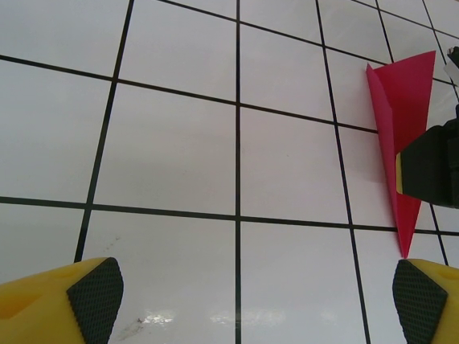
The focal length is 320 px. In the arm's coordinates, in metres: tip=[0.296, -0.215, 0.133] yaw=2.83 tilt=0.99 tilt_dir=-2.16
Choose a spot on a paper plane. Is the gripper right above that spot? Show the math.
Paper plane: pixel (399, 116)
Where the gripper would land: (179, 297)
Gap right in the picture ≈ 0.191 m
Gap up in the picture ≈ 0.164 m
Picture right, in the arm's axes = (cos(yaw), sin(yaw)) = (cos(2.83), sin(2.83)) = (-0.952, 0.307)
Picture up, in the arm's axes = (-sin(yaw), cos(yaw)) = (-0.307, -0.952)
Move = gap right × picture right + gap up × picture up = 0.191 × (-0.952, 0.307) + 0.164 × (-0.307, -0.952) = (-0.232, -0.097) m
Target = tip + move = (0.296, -0.215) + (-0.232, -0.097) = (0.064, -0.312) m
Distance to move = √((-0.232)² + (-0.097)²) = 0.251 m
Lined up (within 0.02 m)? 0.251 ≥ 0.02, so no
